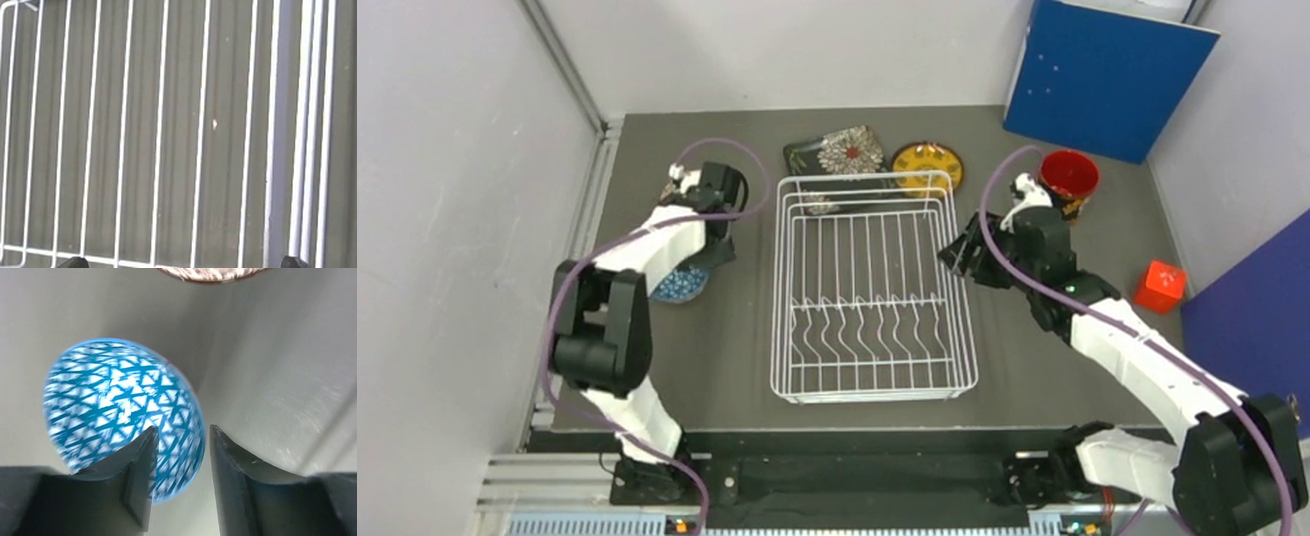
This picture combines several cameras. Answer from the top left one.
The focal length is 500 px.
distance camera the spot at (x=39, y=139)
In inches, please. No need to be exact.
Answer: 16 in
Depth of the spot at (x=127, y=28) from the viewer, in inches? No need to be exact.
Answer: 14 in
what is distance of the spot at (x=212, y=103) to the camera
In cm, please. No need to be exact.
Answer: 31 cm
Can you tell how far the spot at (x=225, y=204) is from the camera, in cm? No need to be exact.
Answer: 29 cm
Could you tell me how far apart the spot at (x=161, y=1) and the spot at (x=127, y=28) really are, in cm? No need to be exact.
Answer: 3 cm
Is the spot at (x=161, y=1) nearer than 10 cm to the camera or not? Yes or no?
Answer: no
